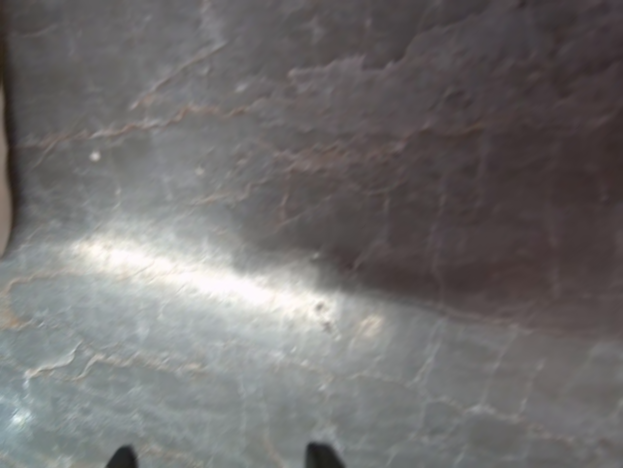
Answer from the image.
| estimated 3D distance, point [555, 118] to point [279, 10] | 7.6 centimeters. |
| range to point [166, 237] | 13.1 centimeters. |
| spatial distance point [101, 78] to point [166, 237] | 5.3 centimeters. |
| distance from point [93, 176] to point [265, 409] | 10.6 centimeters. |
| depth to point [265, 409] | 15.1 centimeters. |
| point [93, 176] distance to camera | 12.5 centimeters. |
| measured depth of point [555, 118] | 11.8 centimeters. |
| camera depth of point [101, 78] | 11.6 centimeters. |
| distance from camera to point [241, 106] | 11.8 centimeters. |
